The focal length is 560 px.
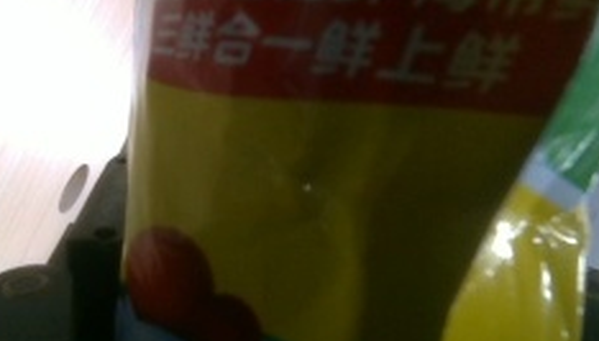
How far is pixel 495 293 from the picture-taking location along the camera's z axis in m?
0.060

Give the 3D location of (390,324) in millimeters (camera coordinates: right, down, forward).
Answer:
(9, 16, 59)

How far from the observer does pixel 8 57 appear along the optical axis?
0.930ft

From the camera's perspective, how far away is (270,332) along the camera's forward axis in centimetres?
6.1

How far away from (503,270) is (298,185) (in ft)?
0.073

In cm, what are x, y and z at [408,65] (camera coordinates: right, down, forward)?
(1.0, -1.0, 5.6)

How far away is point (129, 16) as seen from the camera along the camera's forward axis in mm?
430

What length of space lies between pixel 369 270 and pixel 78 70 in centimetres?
37.0

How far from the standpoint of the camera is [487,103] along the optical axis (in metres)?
0.056

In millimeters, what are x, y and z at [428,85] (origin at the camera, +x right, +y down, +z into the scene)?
(12, -8, 56)

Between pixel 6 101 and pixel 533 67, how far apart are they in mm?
313

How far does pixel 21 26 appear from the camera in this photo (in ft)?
0.928

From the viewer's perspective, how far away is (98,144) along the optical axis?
49.4 centimetres

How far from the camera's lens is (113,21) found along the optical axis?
15.84 inches

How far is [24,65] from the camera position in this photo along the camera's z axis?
0.303 m

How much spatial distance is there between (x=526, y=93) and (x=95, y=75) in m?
0.408

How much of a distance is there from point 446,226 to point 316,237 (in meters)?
0.013
